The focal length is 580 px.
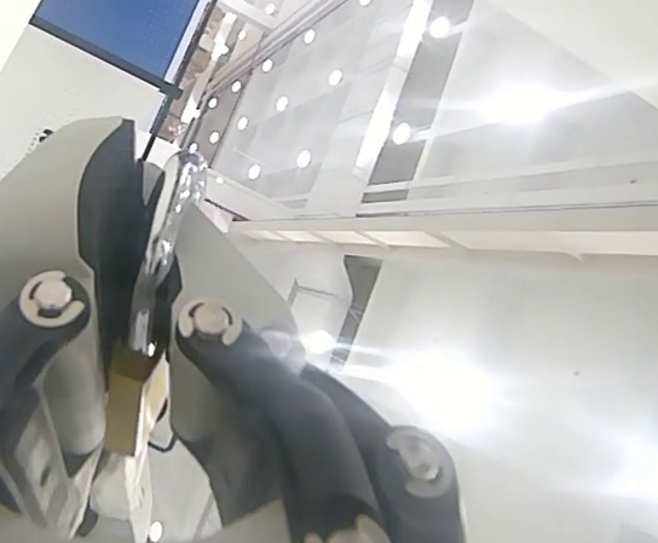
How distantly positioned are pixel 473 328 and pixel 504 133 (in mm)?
1893

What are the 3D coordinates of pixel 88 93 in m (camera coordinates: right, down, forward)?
(-1.272, -0.961, 2.901)

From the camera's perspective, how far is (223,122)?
8.163m

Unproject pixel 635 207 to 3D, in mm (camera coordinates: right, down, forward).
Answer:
(2566, -580, 5781)

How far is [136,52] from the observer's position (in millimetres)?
3007

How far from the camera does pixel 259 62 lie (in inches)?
324.53

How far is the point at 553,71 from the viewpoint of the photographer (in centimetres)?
551.2

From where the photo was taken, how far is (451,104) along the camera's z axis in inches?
246.92

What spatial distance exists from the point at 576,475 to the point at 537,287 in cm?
159.0

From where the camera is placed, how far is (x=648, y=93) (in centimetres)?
477.5

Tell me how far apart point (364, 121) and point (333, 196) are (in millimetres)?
948

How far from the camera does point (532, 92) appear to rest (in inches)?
224.71

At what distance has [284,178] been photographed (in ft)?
26.070

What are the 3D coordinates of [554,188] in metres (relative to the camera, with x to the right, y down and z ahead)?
(1.975, -0.774, 5.881)

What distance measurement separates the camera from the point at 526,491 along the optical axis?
18.545 feet

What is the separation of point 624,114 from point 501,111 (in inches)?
40.11
